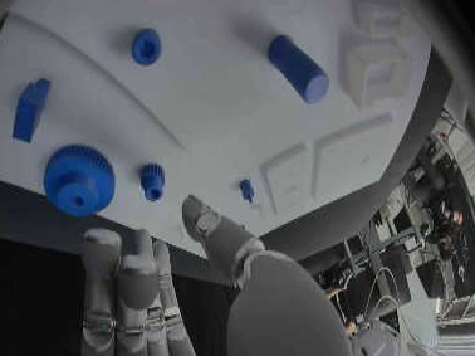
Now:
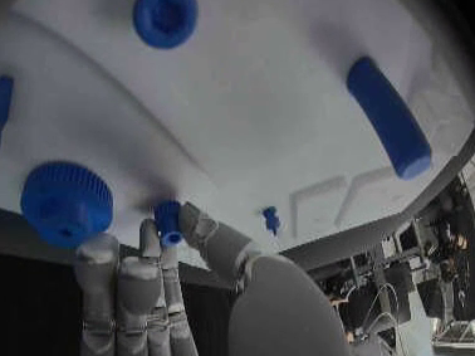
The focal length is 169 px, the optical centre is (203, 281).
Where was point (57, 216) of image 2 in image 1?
[74, 184]
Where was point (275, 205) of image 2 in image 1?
[249, 177]
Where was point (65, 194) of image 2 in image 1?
[81, 167]
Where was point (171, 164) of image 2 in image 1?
[159, 145]
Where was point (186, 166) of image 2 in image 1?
[171, 146]
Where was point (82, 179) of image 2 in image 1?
[93, 157]
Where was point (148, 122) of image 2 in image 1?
[142, 113]
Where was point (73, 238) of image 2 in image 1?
[83, 207]
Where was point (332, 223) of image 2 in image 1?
[308, 194]
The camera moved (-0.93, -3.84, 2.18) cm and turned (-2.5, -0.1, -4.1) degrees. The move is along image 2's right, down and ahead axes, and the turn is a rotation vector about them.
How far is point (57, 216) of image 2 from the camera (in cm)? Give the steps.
In image 1: (74, 184)
Lens distortion: too large to triangulate
Estimated depth ~ 6.9 cm
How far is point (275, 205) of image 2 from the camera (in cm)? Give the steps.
In image 1: (249, 177)
Lens distortion: too large to triangulate
Estimated depth ~ 14.8 cm
